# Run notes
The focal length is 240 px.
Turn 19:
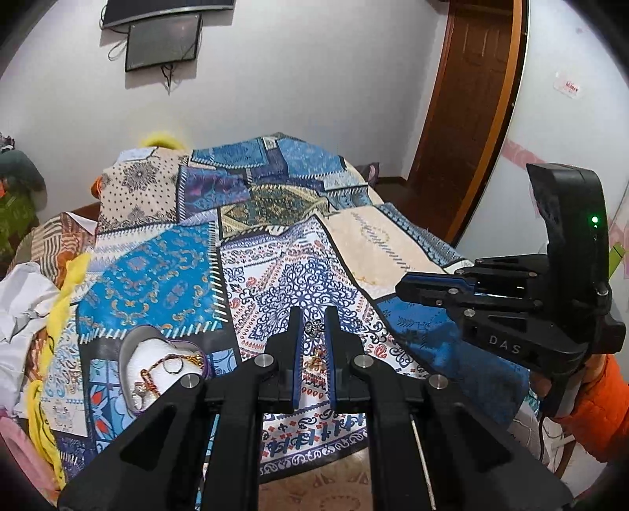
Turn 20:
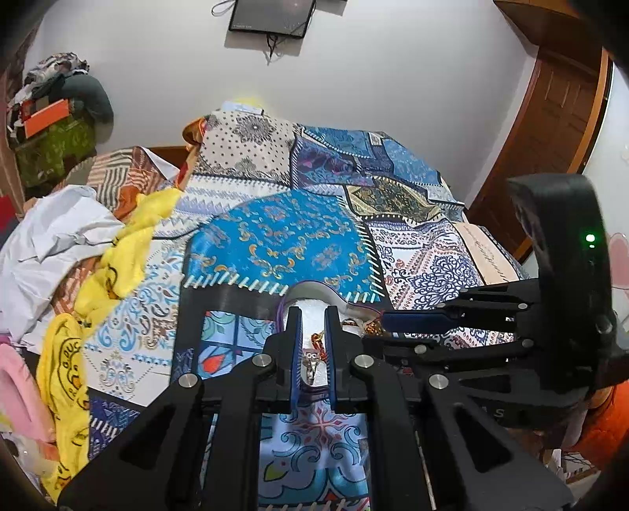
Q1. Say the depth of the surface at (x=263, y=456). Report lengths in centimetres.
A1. 12.2cm

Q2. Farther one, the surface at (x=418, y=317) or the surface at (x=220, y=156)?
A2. the surface at (x=220, y=156)

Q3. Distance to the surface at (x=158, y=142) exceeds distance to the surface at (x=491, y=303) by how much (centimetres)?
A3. 102.1cm

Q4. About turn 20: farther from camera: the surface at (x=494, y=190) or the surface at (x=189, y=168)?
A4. the surface at (x=494, y=190)

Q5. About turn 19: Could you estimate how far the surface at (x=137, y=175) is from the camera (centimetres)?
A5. 45.9cm

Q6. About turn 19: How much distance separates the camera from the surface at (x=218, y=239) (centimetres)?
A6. 39.2cm

